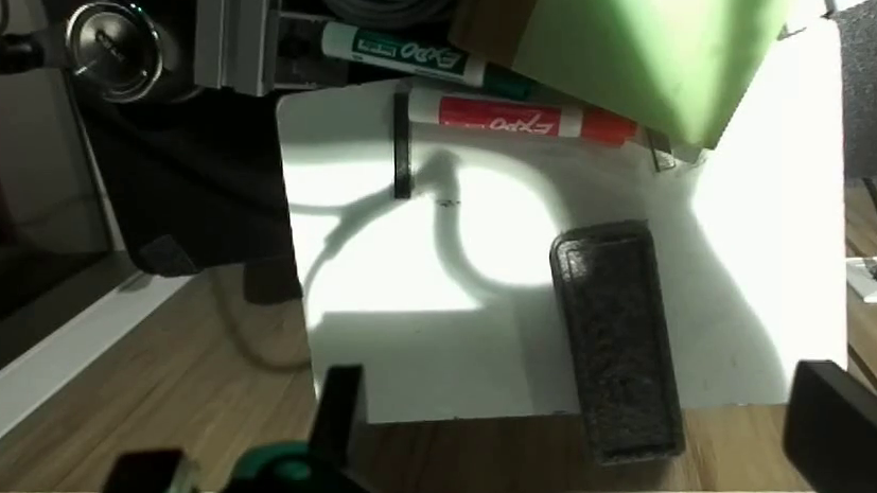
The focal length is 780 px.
The object referred to as the black eraser is roughly 13.6 centimetres long.
Looking at the green book and the wooden strip, what sits nearer the lens is the green book.
Measured in 3D, the distance from the wooden strip at pixel 453,458 to the green marker at pixel 409,55 is 42.4 centimetres.
The black eraser has a width of 5.3 centimetres.
The range from the camera to the red marker at pixel 506,117 is 42.1 centimetres.
